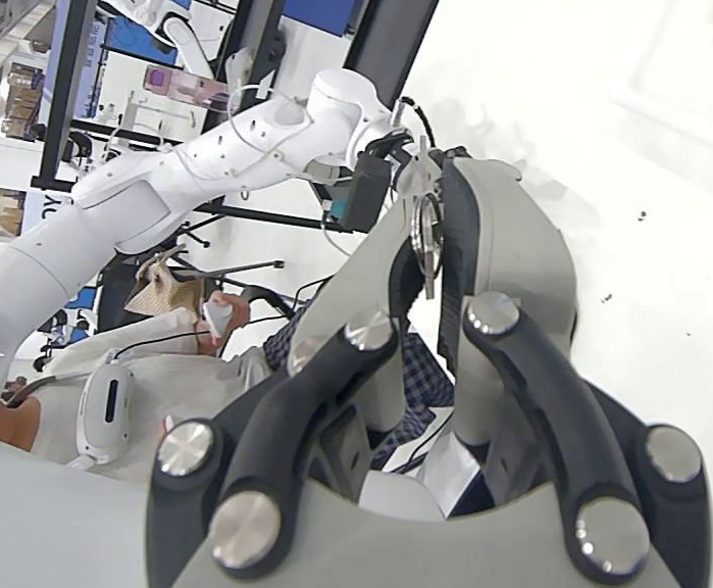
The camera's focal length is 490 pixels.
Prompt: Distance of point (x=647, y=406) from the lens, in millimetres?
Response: Its depth is about 395 millimetres.

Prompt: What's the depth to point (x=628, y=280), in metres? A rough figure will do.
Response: Looks like 0.41 metres.

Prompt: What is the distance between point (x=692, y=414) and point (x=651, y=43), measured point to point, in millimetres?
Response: About 308 millimetres apart.

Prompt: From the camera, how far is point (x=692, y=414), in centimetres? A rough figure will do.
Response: About 36 centimetres.

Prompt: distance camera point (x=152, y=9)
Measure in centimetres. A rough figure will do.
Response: The depth is 287 centimetres.

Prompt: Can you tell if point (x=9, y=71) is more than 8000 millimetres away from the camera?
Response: No.

